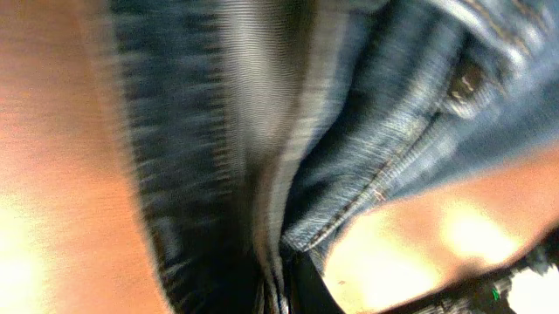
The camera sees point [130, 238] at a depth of 5.7 inches.
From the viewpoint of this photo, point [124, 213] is 5.3 inches away.
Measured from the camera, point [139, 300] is 7.0 inches away.
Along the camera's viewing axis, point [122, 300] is 6.8 inches out.
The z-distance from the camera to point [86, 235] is 5.4 inches.
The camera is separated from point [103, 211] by 5.2 inches.
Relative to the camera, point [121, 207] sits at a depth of 5.2 inches.
